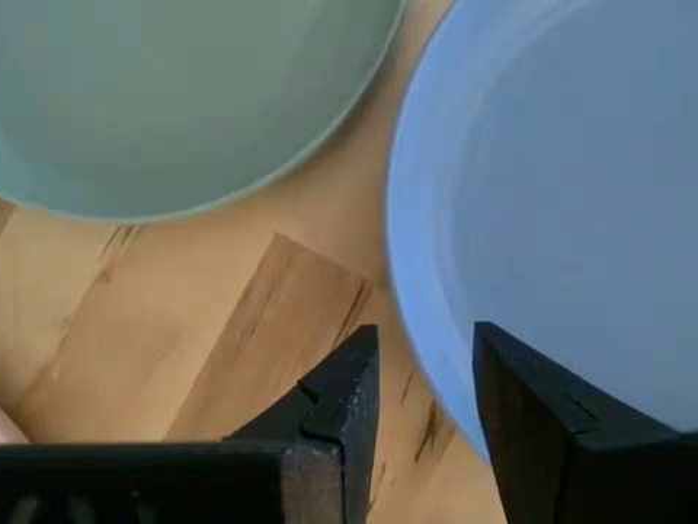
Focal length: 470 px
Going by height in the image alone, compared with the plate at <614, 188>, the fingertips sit lower.
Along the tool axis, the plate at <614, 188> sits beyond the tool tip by 66 mm.
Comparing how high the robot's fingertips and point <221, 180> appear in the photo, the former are lower.
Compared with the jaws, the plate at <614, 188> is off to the right.
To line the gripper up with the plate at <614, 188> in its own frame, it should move 70 mm to the right and 22 mm up.
